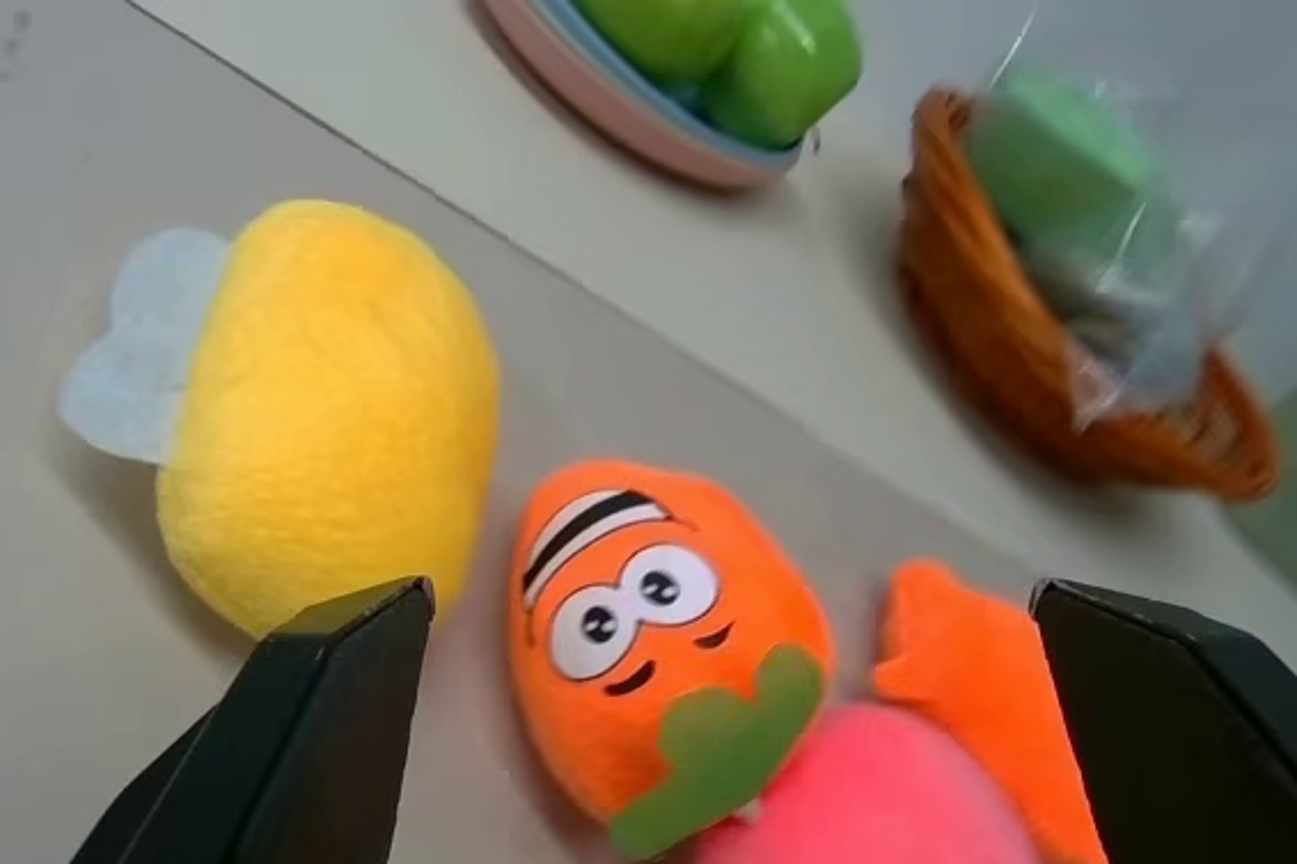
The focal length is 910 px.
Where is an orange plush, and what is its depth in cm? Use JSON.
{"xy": [656, 654], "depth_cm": 17.2}
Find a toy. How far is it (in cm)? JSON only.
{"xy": [324, 468], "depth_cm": 15.7}
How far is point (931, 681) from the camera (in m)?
0.26
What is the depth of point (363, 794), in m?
0.08
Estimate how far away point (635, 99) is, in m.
0.36
